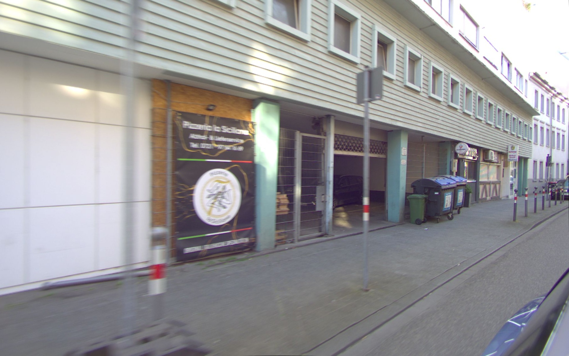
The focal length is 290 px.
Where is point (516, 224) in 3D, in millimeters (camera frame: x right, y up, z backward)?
(7416, -1506, -9248)

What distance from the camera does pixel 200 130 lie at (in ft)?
16.8

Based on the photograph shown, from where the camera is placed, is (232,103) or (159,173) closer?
(159,173)

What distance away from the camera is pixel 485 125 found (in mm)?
15195

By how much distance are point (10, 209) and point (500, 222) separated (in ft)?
39.8

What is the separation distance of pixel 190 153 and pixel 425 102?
344 inches

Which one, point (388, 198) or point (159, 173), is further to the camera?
point (388, 198)

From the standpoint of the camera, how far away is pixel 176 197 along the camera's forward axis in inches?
192

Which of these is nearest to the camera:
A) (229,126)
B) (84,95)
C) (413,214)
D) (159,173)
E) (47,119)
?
(47,119)

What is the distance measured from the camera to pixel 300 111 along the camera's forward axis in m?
7.36

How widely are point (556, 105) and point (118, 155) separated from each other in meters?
40.4

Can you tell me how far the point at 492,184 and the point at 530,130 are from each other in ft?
29.6

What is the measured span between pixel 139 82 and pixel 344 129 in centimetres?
725

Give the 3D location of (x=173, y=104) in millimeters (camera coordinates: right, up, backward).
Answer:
(-1823, 1143, -5009)

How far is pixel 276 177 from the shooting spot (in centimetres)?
663

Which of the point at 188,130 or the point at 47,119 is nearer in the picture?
the point at 47,119

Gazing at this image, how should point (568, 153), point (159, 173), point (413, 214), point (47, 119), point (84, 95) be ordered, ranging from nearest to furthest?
point (47, 119), point (84, 95), point (159, 173), point (413, 214), point (568, 153)

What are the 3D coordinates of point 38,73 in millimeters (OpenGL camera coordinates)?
(-3222, 1291, -3917)

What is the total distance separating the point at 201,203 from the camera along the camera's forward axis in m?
5.16

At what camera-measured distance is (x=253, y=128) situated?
591 cm

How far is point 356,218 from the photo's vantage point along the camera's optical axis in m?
10.5

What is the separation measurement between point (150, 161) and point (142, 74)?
3.43 metres

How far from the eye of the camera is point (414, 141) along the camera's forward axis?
1394cm
